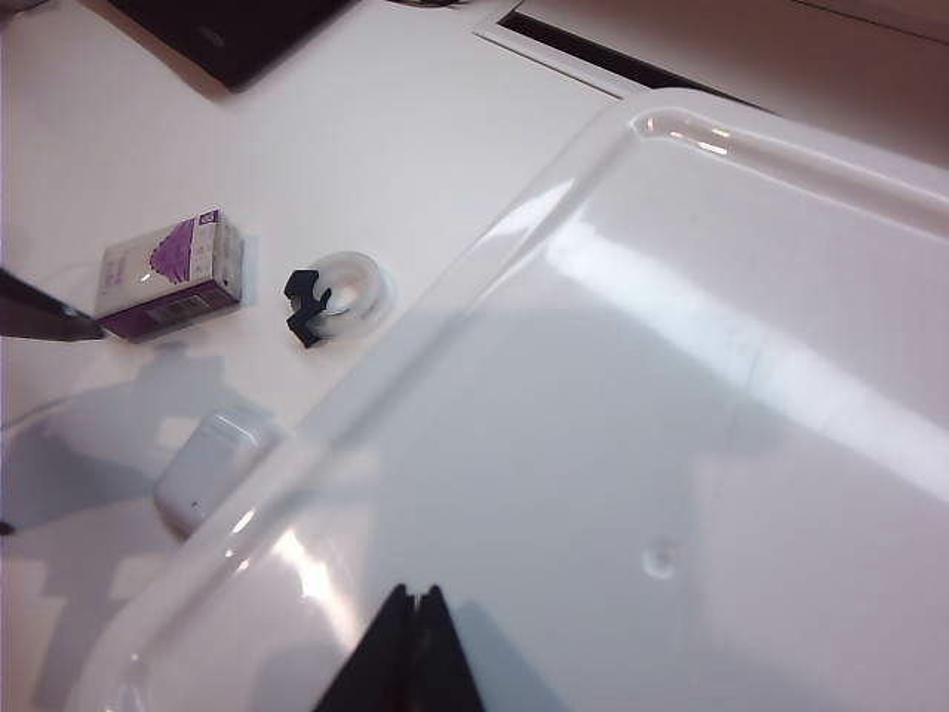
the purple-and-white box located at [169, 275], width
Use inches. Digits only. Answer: 2.2
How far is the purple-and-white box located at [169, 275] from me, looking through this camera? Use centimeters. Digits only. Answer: 37.4
